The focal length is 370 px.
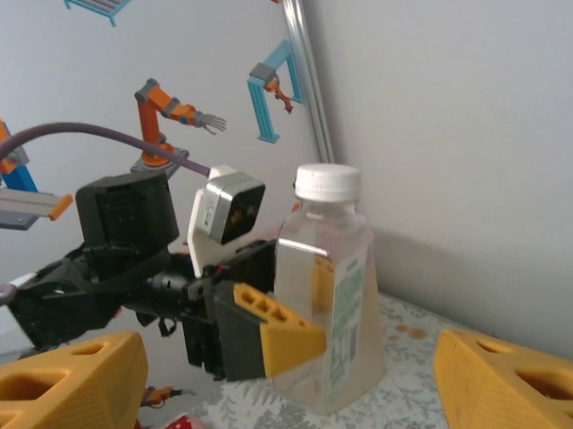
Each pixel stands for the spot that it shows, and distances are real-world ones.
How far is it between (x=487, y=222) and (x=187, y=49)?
2.292 ft

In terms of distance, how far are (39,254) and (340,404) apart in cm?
61.6

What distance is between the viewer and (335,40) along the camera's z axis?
88.7cm

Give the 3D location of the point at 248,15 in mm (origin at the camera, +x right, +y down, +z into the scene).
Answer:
(-83, -439, 815)

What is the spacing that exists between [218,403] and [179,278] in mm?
614

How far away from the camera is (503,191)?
0.681 metres

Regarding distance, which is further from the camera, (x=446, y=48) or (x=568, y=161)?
(x=446, y=48)

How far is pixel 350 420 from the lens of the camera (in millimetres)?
669

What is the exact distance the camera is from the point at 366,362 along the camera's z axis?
70.1cm

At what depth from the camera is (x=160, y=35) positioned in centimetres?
72.3

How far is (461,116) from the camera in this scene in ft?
2.287

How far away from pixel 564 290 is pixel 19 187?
0.973m

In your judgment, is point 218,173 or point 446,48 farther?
point 446,48

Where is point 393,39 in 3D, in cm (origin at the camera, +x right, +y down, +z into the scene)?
(21.9, -36.1, 75.9)

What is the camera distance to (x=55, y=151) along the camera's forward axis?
25.95 inches

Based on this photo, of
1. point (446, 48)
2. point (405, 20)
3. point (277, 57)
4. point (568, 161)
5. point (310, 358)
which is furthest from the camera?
point (277, 57)

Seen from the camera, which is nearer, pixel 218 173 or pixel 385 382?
pixel 218 173

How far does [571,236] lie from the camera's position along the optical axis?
2.004ft

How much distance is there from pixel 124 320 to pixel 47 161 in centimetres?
34.2

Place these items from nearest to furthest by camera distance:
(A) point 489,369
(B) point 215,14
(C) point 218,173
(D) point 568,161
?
1. (A) point 489,369
2. (C) point 218,173
3. (D) point 568,161
4. (B) point 215,14

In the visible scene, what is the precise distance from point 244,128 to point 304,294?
26.92 inches

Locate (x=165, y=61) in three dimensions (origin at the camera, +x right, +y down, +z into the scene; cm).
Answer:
(-24.1, -30.5, 73.8)

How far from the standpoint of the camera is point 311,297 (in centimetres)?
22.8
